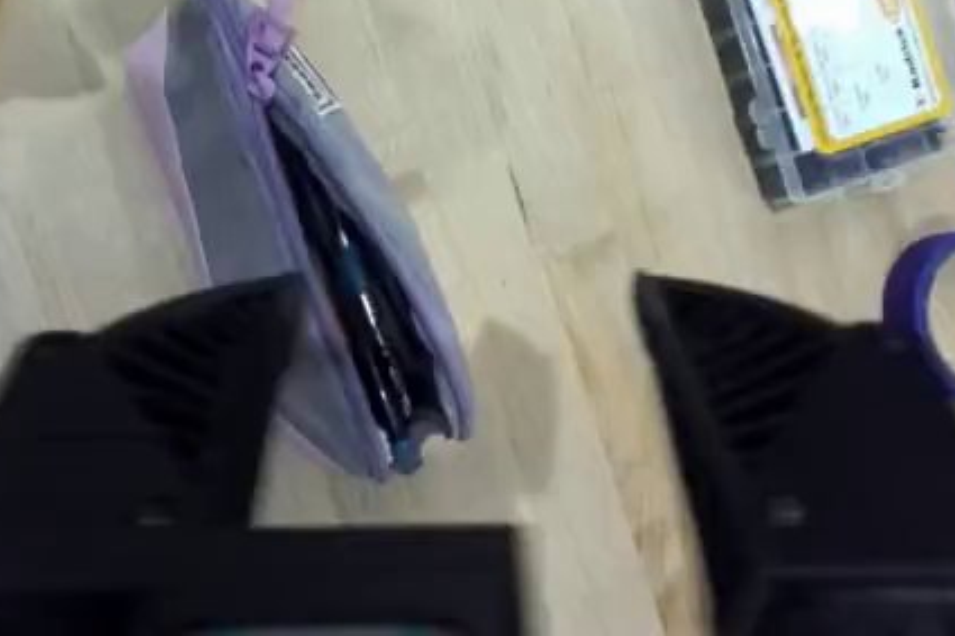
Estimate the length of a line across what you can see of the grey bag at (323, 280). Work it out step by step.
Actual size ~ 22.3 cm
Endpoints: (180, 2), (417, 463)
Size in pixels = sqrt((417 - 180)**2 + (463 - 2)**2) = 518 px
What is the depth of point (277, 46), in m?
0.308
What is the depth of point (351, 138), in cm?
35.0
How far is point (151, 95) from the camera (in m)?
0.357
